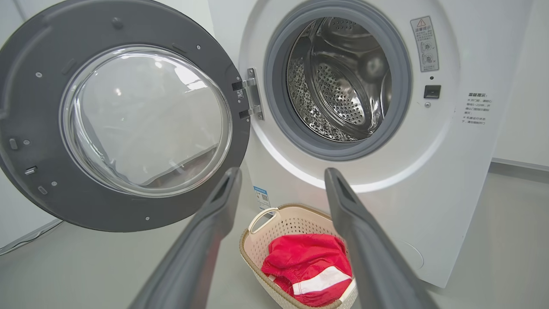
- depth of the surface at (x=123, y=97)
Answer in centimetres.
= 39.0
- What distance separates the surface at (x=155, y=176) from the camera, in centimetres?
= 43.5
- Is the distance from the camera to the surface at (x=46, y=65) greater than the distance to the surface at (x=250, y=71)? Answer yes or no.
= No
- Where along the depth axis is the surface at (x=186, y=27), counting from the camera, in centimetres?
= 43.2
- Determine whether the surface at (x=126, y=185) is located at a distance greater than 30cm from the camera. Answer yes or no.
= Yes
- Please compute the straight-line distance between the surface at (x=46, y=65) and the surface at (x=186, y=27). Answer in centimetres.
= 23.8
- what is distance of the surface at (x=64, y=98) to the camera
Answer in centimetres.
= 33.9
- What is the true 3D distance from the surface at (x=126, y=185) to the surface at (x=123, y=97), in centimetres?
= 16.7
